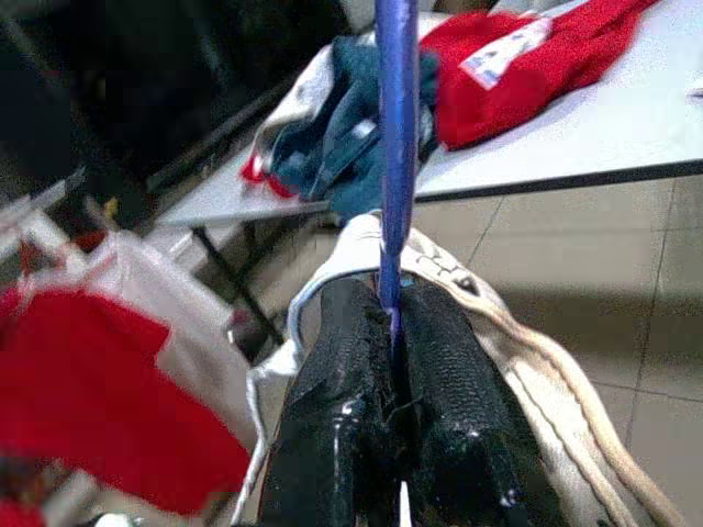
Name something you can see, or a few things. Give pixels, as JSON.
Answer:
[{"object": "thin purple hanger", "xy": [395, 142]}]

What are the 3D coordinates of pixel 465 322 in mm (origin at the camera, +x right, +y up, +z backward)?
(19, -10, -74)

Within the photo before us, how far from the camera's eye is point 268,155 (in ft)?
2.279

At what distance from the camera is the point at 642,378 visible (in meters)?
0.965

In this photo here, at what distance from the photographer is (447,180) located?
0.529 m

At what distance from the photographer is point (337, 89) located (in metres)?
0.645

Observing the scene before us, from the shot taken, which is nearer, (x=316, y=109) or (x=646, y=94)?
(x=646, y=94)

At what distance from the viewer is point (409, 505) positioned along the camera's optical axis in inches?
2.67

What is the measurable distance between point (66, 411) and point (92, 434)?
73mm

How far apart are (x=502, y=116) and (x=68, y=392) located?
910 millimetres

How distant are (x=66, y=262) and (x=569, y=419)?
3.365 feet

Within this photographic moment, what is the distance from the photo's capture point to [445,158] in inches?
22.71

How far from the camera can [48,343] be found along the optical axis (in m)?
0.827

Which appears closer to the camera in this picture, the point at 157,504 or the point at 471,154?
the point at 471,154

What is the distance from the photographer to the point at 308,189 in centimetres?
66.4

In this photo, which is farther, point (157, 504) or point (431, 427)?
point (157, 504)

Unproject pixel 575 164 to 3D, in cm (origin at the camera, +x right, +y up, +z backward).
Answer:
(22.2, 9.7, -44.4)

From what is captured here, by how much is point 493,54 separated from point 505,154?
0.542ft
